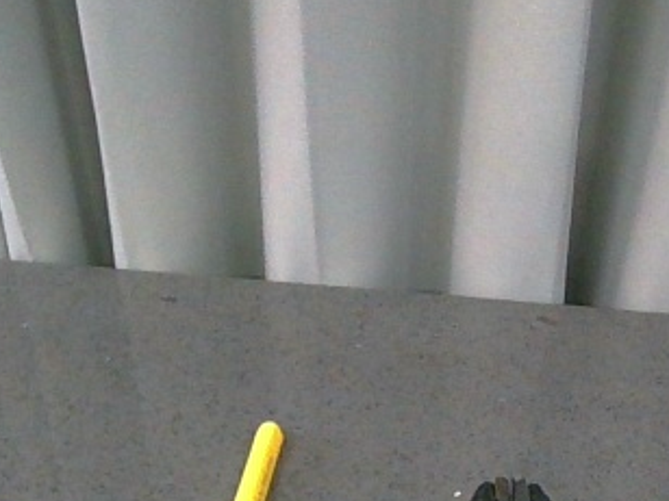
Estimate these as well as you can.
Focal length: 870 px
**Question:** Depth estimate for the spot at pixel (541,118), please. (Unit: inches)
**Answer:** 23 in

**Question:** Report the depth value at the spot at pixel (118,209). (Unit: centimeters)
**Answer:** 67 cm

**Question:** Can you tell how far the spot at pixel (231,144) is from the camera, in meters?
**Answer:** 0.68 m

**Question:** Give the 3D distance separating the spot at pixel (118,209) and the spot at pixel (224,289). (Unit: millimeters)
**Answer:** 99 mm

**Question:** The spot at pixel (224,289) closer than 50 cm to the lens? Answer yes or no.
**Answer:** no

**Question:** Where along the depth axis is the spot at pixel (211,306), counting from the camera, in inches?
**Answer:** 26 in

